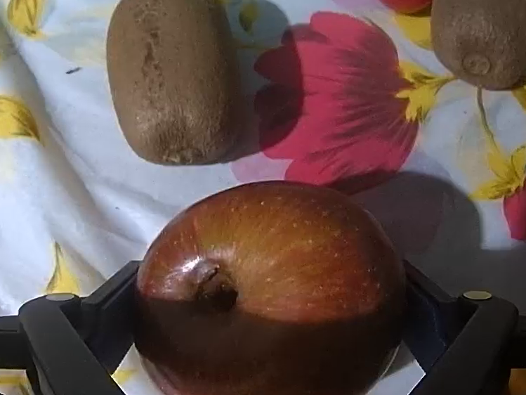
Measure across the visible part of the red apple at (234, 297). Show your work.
Real span ≈ 6.0 cm
Edges: (137, 297), (406, 297)
Apparent span = 406 − 137 = 269 px
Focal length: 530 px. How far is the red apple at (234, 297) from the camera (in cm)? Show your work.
Depth = focal length × real span / apparent span = 530 × 6.0 / 269 = 11.8 cm
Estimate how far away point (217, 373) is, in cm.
10.5
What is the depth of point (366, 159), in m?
0.183
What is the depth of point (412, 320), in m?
0.110
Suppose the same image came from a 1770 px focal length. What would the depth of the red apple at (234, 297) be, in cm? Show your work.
Depth = focal length × real span / apparent span = 1770 × 6.0 / 269 = 39.5 cm
